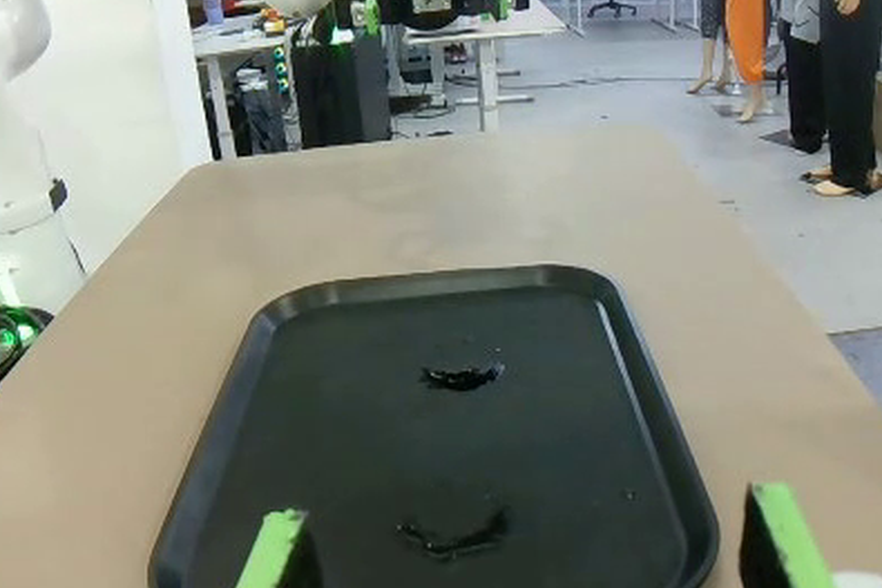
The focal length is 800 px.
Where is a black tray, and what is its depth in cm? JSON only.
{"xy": [559, 461], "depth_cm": 41.2}
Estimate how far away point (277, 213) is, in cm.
79.2
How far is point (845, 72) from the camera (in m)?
2.901
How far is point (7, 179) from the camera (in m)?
0.759
